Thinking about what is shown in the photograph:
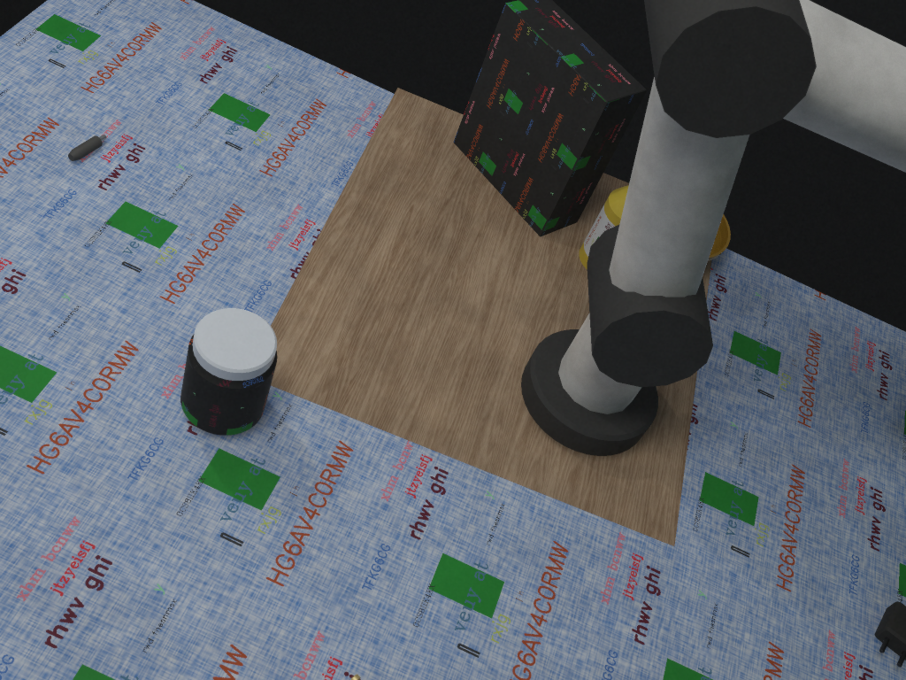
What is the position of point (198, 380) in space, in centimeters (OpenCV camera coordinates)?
(-21.1, 3.3, 87.5)

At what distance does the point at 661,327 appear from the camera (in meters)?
0.900

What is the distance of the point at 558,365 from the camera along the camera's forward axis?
3.439 feet

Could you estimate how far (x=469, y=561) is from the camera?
92.1 centimetres

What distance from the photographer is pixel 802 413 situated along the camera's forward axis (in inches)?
45.50

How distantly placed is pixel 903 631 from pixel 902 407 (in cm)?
31.5

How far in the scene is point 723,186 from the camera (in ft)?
2.662

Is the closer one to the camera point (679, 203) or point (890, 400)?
point (679, 203)

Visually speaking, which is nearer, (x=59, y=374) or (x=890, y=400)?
(x=59, y=374)

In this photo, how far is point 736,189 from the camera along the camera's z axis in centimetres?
244.6

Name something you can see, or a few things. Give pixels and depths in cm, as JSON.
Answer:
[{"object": "plug", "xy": [86, 148], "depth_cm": 108.2}, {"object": "charger", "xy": [894, 630], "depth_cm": 97.8}]

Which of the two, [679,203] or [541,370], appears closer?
[679,203]

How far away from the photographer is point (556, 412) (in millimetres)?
1010

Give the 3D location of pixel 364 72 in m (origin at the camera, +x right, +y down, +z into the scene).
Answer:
(-0.196, -0.590, 2.321)

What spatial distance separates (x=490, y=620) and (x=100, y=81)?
2.384 feet

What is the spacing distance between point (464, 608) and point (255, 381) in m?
0.260

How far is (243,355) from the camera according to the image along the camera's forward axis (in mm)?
869

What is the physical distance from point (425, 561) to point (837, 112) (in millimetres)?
488
